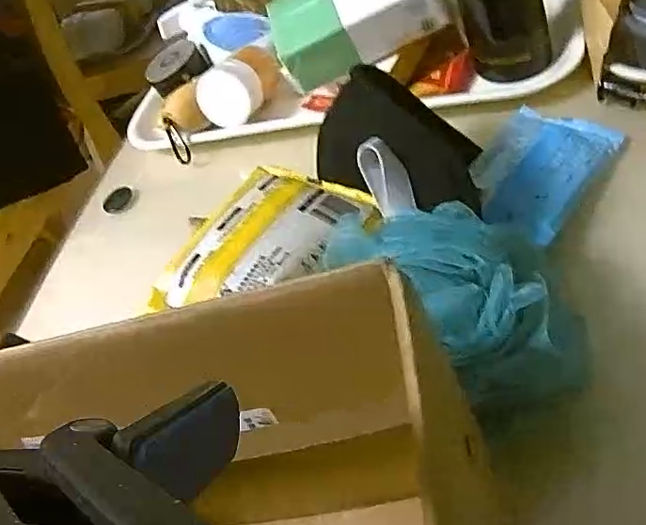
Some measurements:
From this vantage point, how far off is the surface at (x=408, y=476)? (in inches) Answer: around 12.4 in
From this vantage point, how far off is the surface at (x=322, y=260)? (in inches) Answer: around 13.1 in
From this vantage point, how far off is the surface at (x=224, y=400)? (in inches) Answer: around 4.9 in
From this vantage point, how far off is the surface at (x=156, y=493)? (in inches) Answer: around 3.1 in
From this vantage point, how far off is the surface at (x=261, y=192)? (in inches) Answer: around 14.7 in
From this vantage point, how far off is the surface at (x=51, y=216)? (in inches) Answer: around 33.6 in
